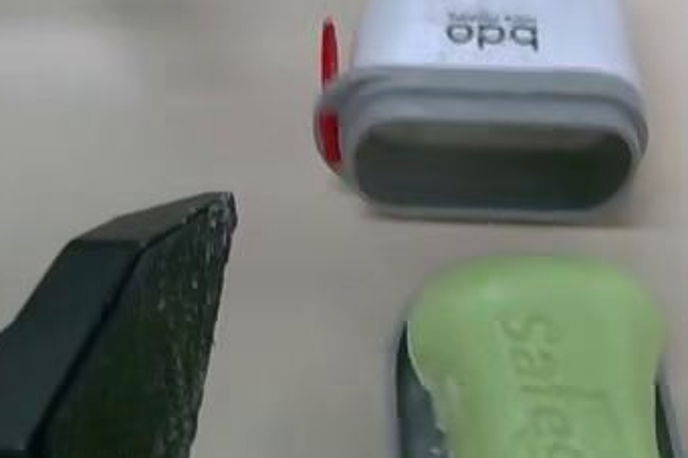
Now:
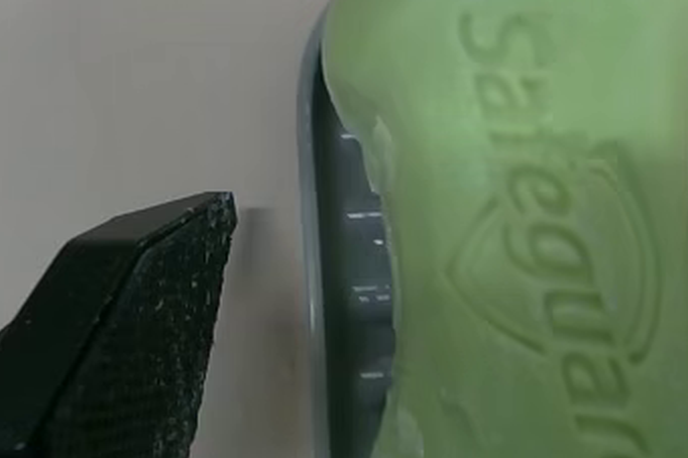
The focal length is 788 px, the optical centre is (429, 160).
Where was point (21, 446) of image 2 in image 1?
on the gripper
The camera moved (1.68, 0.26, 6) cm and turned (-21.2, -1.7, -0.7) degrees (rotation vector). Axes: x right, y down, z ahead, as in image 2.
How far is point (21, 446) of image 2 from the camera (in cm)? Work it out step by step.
Same point in image 1: it moves with the camera, so can't triangulate
Estimated depth ≈ 5.6 cm
